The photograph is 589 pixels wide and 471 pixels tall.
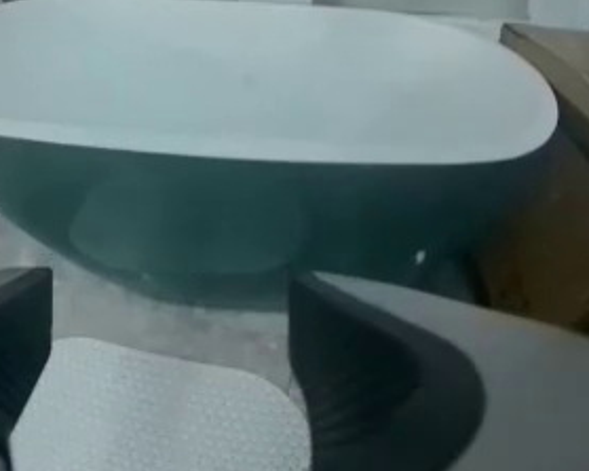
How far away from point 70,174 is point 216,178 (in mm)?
185

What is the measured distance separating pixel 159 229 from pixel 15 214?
26.8 centimetres

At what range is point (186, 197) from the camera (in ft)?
1.192

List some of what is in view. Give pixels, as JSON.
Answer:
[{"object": "bath mat", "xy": [165, 446]}]

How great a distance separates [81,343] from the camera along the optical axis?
2.198ft

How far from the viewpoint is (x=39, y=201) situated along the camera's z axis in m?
0.368

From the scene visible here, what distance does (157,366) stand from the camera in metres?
0.685

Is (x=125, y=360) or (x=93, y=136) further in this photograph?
(x=125, y=360)

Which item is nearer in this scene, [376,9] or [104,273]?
[104,273]

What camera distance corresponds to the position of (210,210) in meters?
0.388

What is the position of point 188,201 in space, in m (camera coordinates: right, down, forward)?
(-0.123, -0.036, 0.370)

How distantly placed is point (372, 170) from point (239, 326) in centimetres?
54.4

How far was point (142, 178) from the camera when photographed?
32.9 centimetres

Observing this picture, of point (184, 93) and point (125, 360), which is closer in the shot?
point (125, 360)

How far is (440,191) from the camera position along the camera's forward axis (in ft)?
1.299

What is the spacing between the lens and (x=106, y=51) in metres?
0.670

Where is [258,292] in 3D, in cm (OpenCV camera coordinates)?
(-6.6, 11.0, 65.0)

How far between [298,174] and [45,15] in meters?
0.869
